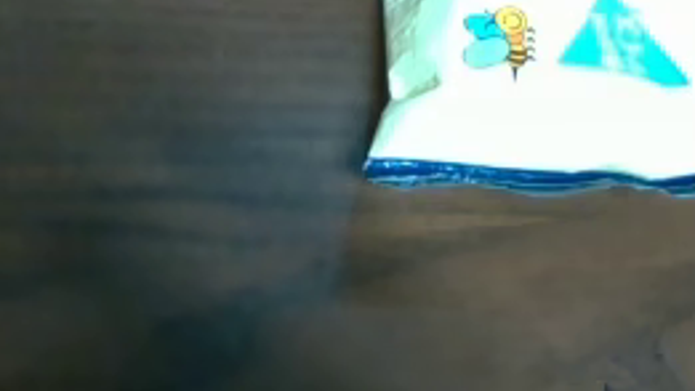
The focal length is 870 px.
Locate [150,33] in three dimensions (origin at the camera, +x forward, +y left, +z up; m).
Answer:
(0.200, 0.044, 0.037)

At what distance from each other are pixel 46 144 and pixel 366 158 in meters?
0.069

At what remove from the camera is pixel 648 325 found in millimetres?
199

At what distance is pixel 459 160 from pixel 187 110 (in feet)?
0.201

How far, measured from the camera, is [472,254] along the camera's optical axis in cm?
19.6

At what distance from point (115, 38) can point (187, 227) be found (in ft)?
0.158

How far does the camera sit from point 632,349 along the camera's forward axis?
19.6 cm

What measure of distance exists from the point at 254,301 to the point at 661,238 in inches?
4.04

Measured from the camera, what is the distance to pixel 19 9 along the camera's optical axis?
0.639 feet

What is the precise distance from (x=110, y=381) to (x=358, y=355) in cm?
4.9

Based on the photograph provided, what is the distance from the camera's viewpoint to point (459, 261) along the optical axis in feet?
0.639

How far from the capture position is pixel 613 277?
0.665 ft

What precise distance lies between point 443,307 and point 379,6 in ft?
0.259

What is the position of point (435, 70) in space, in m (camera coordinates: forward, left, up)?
(0.182, -0.019, 0.026)

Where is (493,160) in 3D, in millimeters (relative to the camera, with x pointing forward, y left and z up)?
(181, -31, 7)

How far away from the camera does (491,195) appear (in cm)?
20.4

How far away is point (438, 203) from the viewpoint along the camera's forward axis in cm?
20.0

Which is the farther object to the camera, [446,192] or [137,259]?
[446,192]

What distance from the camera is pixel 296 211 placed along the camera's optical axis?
0.625 ft
